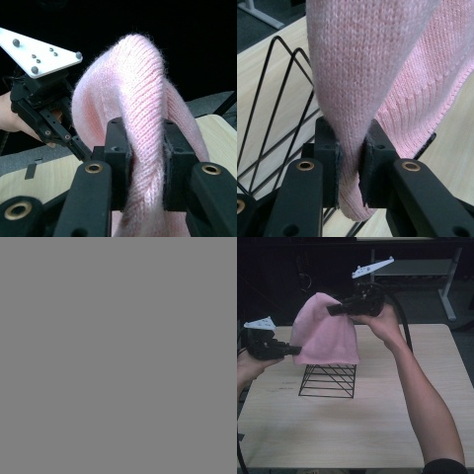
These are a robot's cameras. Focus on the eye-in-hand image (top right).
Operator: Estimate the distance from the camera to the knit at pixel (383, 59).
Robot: around 72 millimetres
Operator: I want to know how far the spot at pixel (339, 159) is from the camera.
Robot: around 87 millimetres
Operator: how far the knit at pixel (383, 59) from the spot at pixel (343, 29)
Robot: around 16 millimetres
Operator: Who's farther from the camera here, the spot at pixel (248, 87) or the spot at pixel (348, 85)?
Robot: the spot at pixel (248, 87)
